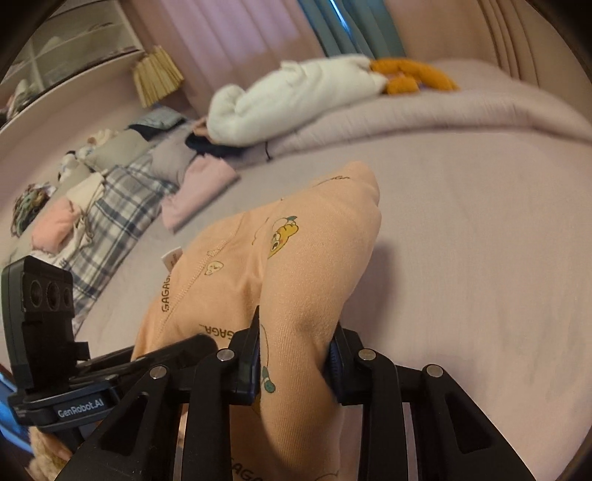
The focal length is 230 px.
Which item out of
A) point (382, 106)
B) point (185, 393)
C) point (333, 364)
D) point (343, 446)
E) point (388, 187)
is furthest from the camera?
point (382, 106)

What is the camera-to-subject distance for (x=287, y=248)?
0.355ft

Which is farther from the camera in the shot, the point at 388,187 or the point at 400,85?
the point at 400,85

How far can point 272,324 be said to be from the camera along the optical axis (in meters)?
0.088

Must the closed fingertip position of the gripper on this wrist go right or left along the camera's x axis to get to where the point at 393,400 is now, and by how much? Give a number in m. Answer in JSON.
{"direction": "right", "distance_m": 0.029}

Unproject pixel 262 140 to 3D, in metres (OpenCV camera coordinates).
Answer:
(-0.094, -0.316, 0.574)

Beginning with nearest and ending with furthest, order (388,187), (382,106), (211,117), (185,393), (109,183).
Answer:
(185,393) → (388,187) → (382,106) → (211,117) → (109,183)

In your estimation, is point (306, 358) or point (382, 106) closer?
point (306, 358)

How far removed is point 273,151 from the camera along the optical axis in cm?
61.0

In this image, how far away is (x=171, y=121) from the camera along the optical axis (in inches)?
40.37

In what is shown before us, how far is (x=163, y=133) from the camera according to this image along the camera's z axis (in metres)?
0.987

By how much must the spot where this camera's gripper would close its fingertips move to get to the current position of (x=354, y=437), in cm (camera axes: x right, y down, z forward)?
(4.6, 11.2, 0.6)

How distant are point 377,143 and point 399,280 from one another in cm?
37.1

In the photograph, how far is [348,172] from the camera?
150 millimetres

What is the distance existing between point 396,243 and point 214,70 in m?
1.461

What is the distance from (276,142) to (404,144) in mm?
352

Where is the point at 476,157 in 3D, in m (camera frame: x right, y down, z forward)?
(0.330, -0.176, 0.292)

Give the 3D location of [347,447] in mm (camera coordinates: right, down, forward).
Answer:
(41, 155, 130)

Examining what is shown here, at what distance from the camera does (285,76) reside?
48.0 cm

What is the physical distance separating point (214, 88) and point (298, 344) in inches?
61.11

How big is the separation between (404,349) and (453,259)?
0.114 meters

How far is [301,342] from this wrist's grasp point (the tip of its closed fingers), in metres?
0.046

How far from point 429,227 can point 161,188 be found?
0.929 m

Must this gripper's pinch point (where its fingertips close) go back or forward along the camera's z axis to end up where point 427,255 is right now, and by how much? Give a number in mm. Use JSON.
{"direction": "forward", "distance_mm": 95}

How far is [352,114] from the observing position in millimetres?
480

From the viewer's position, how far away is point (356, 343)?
0.288 ft

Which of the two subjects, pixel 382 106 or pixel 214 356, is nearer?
pixel 214 356
